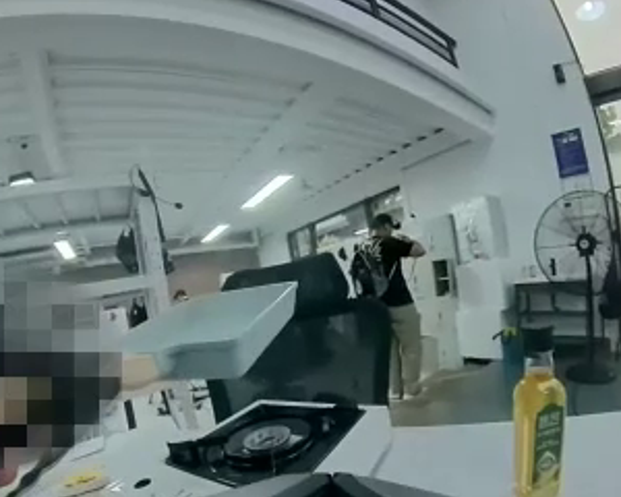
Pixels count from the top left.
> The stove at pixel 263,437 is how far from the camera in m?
0.36 m.
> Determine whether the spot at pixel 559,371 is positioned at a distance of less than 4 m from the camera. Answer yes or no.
Yes.
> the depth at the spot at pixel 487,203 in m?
2.94 m.
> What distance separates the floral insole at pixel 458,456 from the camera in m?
I can't answer that: there isn't a floral insole in the photo.
